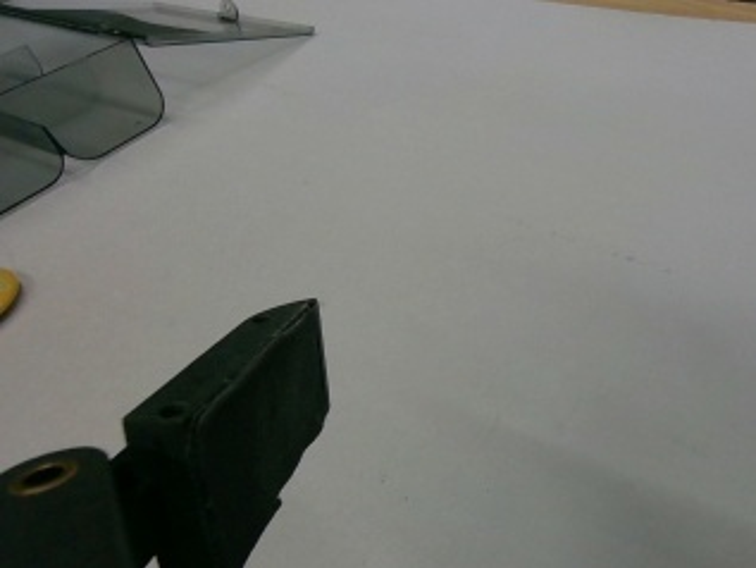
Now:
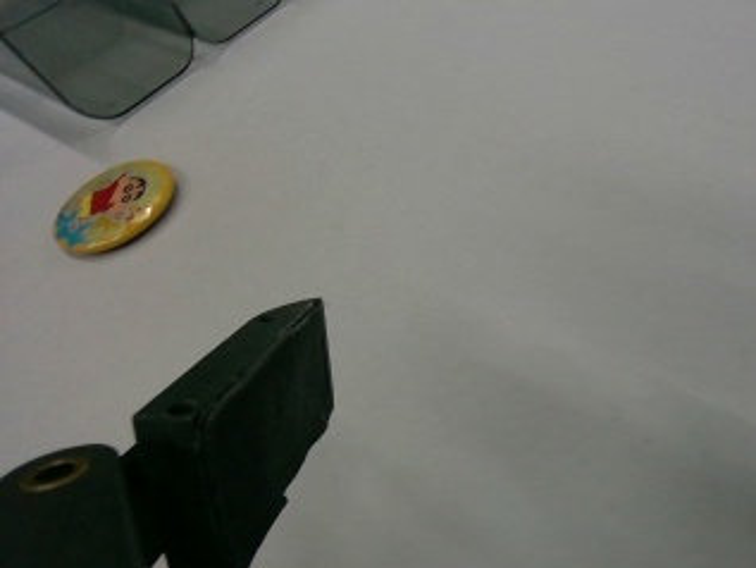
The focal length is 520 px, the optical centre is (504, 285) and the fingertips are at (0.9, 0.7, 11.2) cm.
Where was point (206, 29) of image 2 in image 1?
[78, 148]
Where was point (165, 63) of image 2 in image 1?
[34, 177]
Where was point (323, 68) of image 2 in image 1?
[186, 181]
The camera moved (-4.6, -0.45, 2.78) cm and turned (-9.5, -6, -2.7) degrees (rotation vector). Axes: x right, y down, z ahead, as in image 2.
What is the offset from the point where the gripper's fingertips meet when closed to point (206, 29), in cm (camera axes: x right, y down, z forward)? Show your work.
In image 1: (78, 148)
Lens distortion: small
With the camera's turn undone = (78, 148) rotated by (9.5, 6, 2.7) degrees = (149, 47)
Shift in x = 149 - 206 = -57 px
Pixels from centre = 149 - 504 = -355 px
Depth = (focal length · move right - pixels from centre · move ahead) / shift = (520 · (-4.6) - (-355) · 2.78) / (-57) = (-2392 - (-986.9)) / (-57) = -1405.1 / (-57) = 24.7 cm
Right of the camera ≈ -14.4 cm
Down from the camera ≈ -12.2 cm
From the fingertips = (right, down, depth) - fingertips = (-14.4, -12.2, 24.7) - (0.9, 0.7, 11.2) = (-15.3, -12.9, 13.5) cm
If I closed now, would that point be between the fingertips? no
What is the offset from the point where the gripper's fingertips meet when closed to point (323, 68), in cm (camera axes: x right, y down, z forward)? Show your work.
In image 1: (186, 181)
Lens distortion: small
With the camera's turn undone = (186, 181) rotated by (9.5, 6, 2.7) degrees = (250, 82)
Shift in x = 250 - 323 = -73 px
Pixels from centre = 250 - 504 = -254 px
Depth = (focal length · move right - pixels from centre · move ahead) / shift = (520 · (-4.6) - (-254) · 2.78) / (-73) = (-2392 - (-706.12)) / (-73) = -1685.88 / (-73) = 23.1 cm
Right of the camera = (x - centre x) · depth / focal length = (323 - 504) · 23.1 / 520 = -8.0 cm
Down from the camera = (y - centre y) · depth / focal length = (68 - 285) · 23.1 / 520 = -9.6 cm
From the fingertips = (right, down, depth) - fingertips = (-8.0, -9.6, 23.1) - (0.9, 0.7, 11.2) = (-8.9, -10.3, 11.9) cm
If I closed now, would that point be between the fingertips? no
